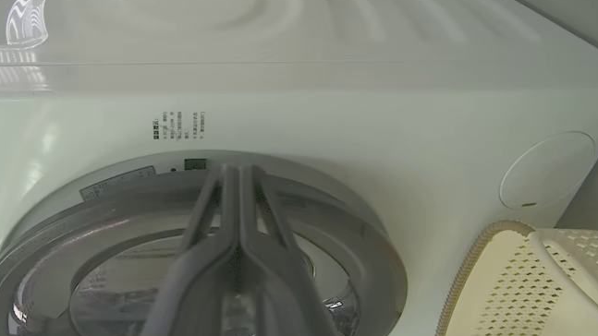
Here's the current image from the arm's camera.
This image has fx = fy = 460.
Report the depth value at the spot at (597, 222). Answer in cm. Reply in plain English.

The camera sees the spot at (597, 222) at a depth of 58.5 cm.

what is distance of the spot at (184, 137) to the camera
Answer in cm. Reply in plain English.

Looking through the camera, the spot at (184, 137) is about 40.6 cm away.

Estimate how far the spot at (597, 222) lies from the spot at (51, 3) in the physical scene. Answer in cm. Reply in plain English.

The estimated distance from the spot at (597, 222) to the spot at (51, 3) is 70.3 cm.

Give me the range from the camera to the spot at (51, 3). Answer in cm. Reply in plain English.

The spot at (51, 3) lies at roughly 50.9 cm from the camera.

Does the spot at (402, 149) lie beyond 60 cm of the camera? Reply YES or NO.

NO

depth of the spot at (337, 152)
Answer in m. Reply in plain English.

Relative to the camera, the spot at (337, 152) sits at a depth of 0.458 m.

